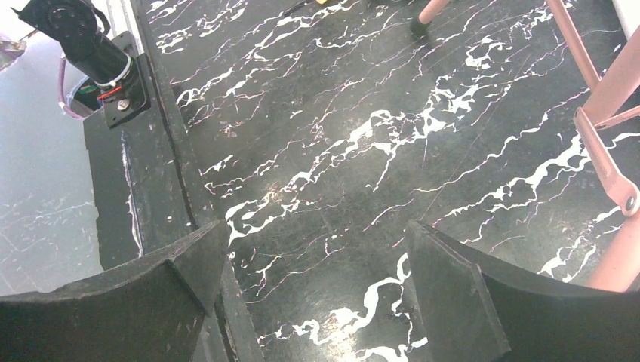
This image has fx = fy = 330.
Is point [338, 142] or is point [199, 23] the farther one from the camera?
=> point [199, 23]
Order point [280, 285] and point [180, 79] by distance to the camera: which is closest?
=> point [280, 285]
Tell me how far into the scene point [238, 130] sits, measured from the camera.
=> 392 mm
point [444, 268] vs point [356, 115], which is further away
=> point [356, 115]
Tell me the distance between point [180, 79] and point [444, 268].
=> 471 mm
